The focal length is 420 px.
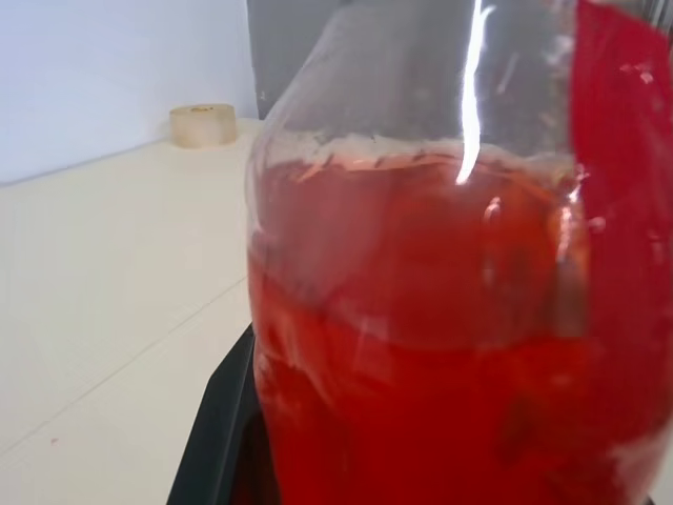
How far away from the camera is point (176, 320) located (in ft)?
0.904

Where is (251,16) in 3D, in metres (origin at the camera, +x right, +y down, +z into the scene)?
(-0.157, -0.446, 0.768)

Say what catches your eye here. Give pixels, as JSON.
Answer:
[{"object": "red drink", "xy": [421, 359]}]

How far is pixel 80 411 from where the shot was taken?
8.38 inches

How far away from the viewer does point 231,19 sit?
74.7 cm

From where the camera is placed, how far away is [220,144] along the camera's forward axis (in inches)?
25.75

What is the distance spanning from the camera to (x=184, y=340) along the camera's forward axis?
25.8 centimetres

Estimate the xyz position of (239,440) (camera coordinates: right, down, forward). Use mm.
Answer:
(-14, 28, 62)

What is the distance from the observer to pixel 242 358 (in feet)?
0.234

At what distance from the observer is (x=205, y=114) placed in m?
0.633

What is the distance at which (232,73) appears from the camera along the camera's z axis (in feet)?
2.512
